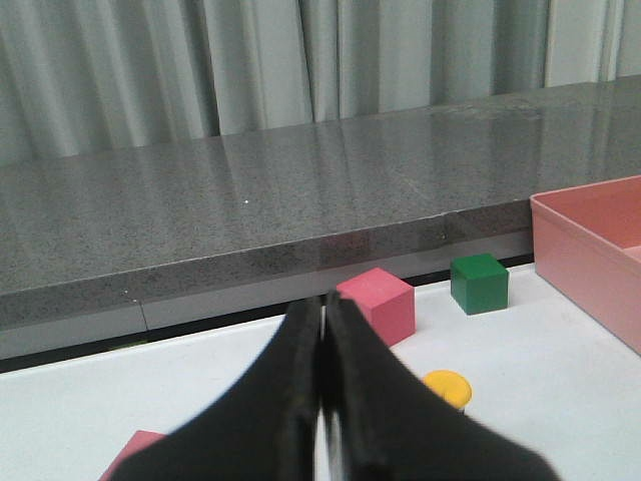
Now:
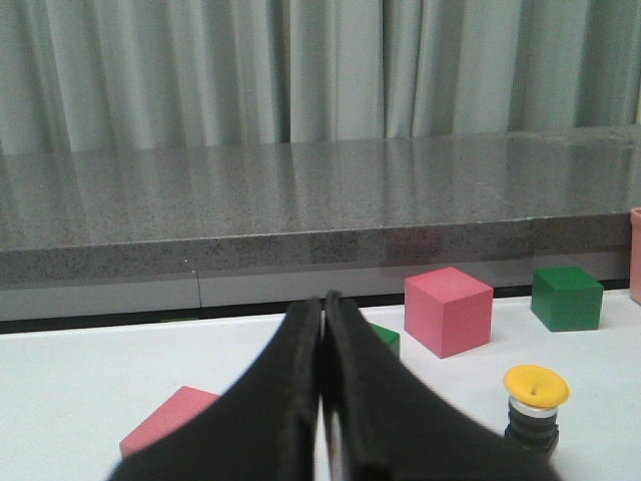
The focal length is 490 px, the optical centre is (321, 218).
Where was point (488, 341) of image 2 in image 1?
[414, 332]
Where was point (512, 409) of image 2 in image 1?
hidden
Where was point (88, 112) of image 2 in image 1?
[3, 124]
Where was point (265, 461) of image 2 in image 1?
on the gripper
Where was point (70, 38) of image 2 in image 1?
out of view
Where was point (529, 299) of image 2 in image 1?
[449, 283]
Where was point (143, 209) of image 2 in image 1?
[77, 238]
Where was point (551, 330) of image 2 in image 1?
[467, 313]
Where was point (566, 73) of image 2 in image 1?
[479, 45]
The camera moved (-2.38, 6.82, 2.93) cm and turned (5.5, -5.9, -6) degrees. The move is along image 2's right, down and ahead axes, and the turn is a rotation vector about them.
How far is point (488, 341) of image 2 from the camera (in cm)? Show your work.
Same point in image 1: (414, 332)
Lens distortion: small
With the camera's turn undone = (414, 332) rotated by (-5.5, 5.9, 6) degrees = (455, 399)
Parallax in y = 399 - 341 = 58 px
Pixels from centre = 399 - 218 = 181 px
Depth = (focal length × move down - pixels from centre × move ahead) / parallax = (490 × 6.82 - 181 × 2.93) / 58 = (3341.8 - 530.33) / 58 = 2811.47 / 58 = 48.5 cm
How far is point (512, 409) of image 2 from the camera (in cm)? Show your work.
Same point in image 1: hidden, so can't triangulate
Depth ≈ 31.5 cm
